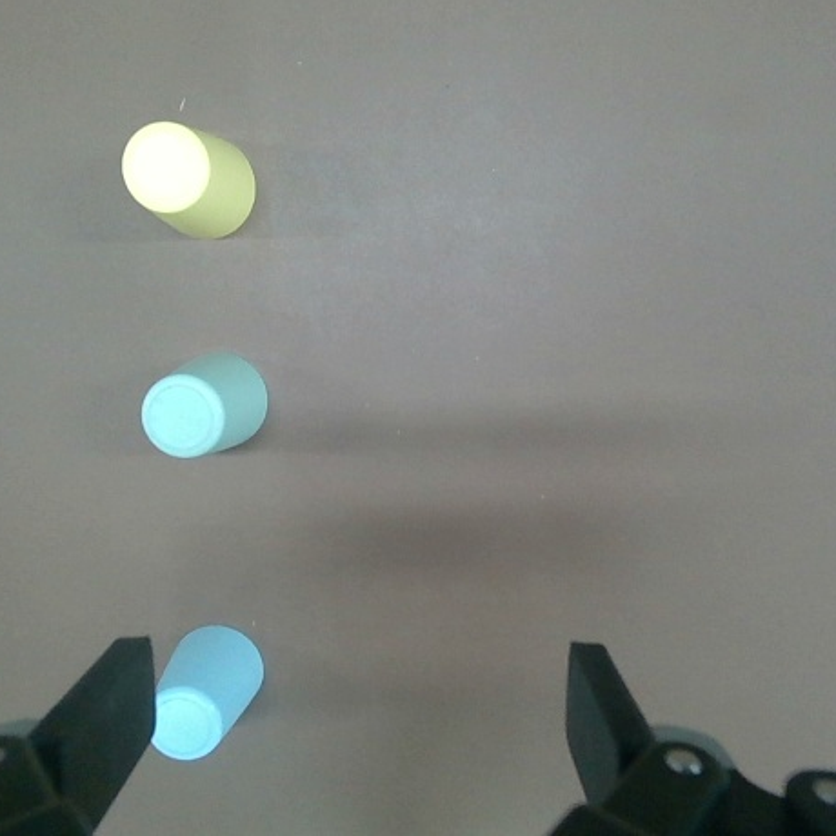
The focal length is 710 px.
Quick one, camera's view: which side of the light blue cup @ (202, 409) is closer to the gripper, right or left?
a. left
b. right
b
If a printed copy of the photo were rotated by 180 degrees twice, where would the light blue cup @ (202, 409) be, right or left?
a. right
b. left
b
